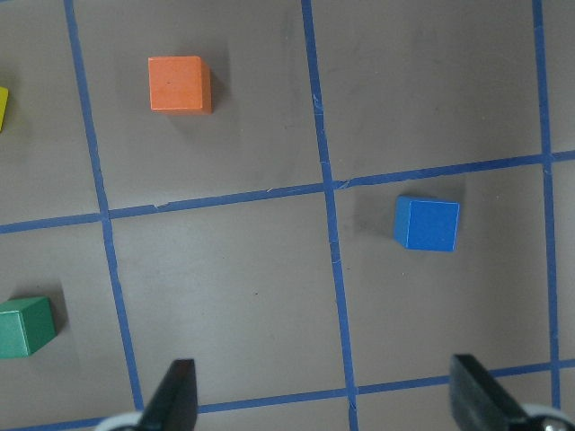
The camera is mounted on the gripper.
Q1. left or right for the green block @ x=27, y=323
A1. left

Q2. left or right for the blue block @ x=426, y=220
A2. right

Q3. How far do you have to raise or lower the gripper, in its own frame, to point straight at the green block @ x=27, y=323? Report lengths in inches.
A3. down by 3.2 inches

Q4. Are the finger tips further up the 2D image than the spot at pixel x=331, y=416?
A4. yes

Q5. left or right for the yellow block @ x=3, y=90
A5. left

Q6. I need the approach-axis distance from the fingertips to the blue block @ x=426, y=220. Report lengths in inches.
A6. 9.7 inches

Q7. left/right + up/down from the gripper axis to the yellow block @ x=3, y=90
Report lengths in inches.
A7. left by 12.0 inches, then up by 6.1 inches

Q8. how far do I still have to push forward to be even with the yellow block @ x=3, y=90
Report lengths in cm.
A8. 28.0 centimetres

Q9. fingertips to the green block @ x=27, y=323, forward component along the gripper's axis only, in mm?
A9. 255 millimetres

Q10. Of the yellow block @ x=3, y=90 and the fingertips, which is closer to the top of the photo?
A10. the yellow block @ x=3, y=90

